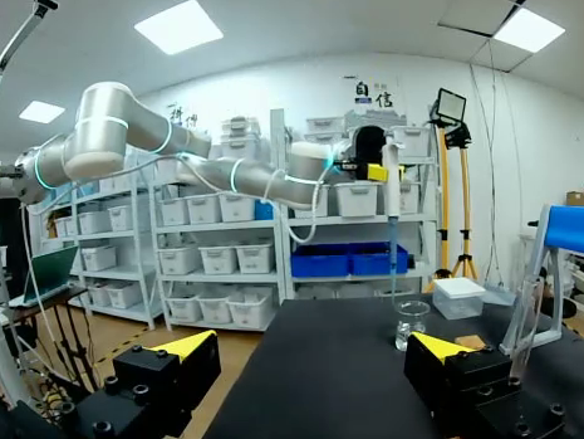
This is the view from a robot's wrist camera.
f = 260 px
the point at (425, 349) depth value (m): 0.08
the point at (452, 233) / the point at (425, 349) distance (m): 2.55
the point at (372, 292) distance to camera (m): 2.06
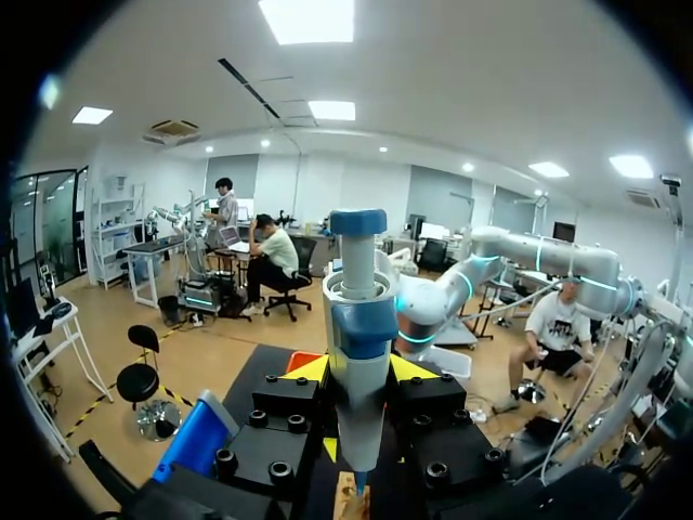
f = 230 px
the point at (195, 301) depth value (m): 2.18
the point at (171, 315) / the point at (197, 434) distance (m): 2.47
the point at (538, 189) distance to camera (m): 3.84
